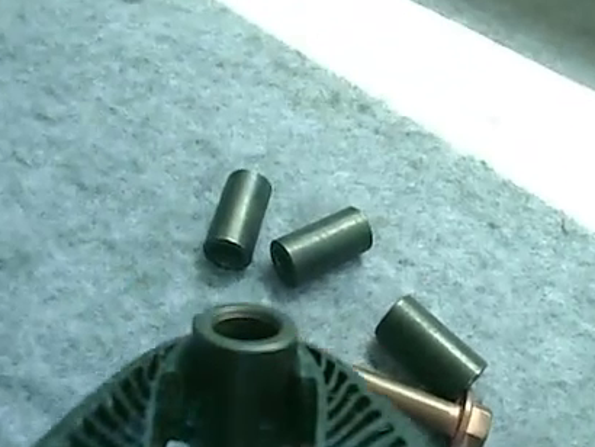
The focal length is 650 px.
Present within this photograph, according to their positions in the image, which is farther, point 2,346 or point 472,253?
point 472,253

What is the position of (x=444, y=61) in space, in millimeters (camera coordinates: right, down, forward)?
(73, -81, 330)

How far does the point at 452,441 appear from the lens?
196 mm

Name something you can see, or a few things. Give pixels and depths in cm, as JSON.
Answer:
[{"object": "black cylindrical sleeve", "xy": [234, 421], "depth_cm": 10.8}]

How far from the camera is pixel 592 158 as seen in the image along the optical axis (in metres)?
0.30

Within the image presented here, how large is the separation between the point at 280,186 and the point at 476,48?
14.6cm

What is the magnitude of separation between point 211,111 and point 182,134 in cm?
1.9

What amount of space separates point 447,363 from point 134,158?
144 millimetres

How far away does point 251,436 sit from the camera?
0.11 m

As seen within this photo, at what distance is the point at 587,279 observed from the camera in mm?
254

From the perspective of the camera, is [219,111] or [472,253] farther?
[219,111]

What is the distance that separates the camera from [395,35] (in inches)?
13.38

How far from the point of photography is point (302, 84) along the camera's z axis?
304mm

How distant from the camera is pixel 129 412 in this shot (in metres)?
0.10

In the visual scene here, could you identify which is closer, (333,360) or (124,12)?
(333,360)

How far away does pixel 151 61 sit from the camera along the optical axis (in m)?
0.30

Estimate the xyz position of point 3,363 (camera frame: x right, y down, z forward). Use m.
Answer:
(-0.091, 0.044, 0.201)

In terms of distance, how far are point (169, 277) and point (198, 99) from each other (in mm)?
95
